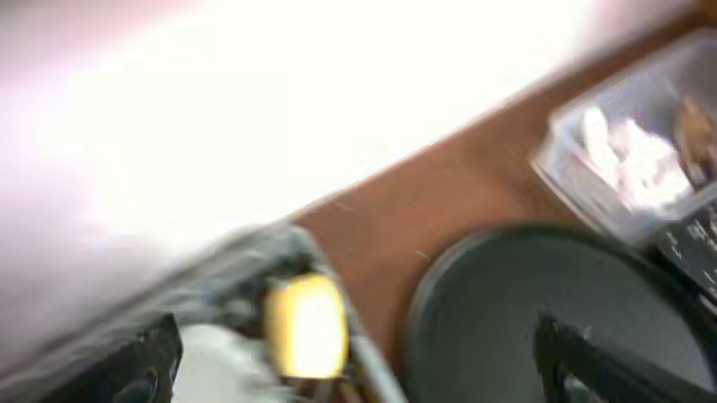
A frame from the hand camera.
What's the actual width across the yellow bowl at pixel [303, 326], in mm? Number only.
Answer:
94
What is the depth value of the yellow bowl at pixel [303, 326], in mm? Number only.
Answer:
361
